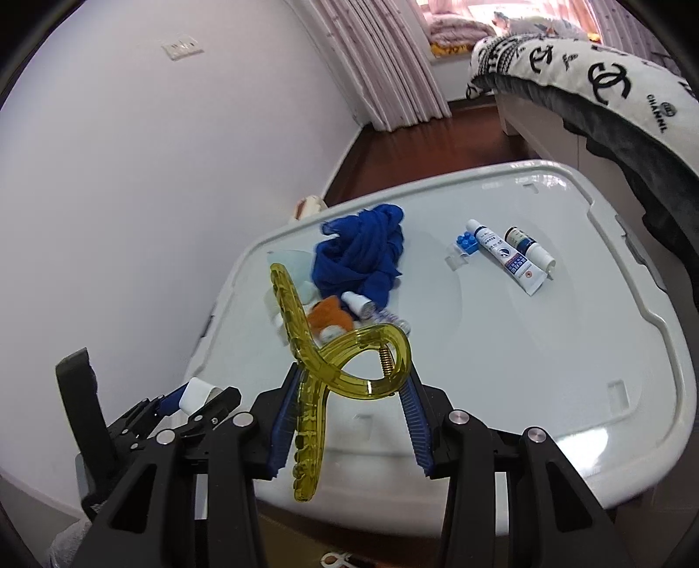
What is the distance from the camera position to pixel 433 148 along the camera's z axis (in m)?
1.32

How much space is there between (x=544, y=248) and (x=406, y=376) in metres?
0.25

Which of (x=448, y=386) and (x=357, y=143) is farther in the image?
(x=357, y=143)

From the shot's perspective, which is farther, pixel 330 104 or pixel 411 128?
pixel 411 128

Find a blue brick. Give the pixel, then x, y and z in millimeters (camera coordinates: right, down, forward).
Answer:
[465,240], at (129, -71, 280)

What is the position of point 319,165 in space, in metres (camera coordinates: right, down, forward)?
(-0.164, -0.679, 1.191)

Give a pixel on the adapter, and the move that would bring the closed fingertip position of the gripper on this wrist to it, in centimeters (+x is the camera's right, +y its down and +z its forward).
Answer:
[195,393], offset (-15.4, 5.1, 9.0)

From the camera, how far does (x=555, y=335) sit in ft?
0.61

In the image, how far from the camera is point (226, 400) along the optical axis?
19.4 cm

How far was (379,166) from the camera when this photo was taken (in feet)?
4.71

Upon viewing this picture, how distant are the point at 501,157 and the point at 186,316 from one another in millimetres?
1414

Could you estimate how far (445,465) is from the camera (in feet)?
0.20

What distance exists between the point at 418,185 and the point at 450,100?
1.82 meters

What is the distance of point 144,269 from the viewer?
0.48m

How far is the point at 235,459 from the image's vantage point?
57 millimetres

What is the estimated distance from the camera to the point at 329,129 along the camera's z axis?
1.31 m

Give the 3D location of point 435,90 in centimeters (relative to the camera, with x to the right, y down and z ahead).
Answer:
(58.3, -148.9, 137.4)

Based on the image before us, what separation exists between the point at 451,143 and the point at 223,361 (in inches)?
61.29

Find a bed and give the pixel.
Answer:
(612, 101)

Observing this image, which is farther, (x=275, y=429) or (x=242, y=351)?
(x=242, y=351)
